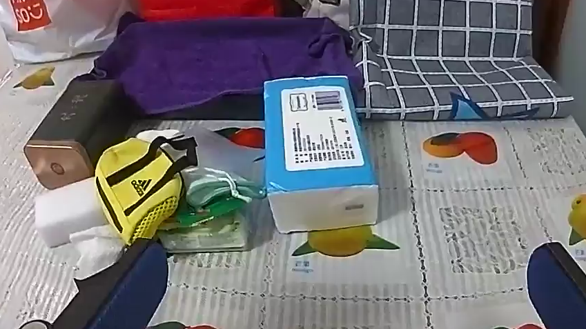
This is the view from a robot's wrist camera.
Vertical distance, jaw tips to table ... 18.7 centimeters
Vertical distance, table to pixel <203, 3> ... 5.7 centimeters
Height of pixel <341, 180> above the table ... 5.4 centimeters
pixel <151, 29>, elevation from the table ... 2.9 centimeters
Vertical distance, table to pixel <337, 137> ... 5.6 centimeters
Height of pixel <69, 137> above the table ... 6.1 centimeters
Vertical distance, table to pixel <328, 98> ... 5.8 centimeters
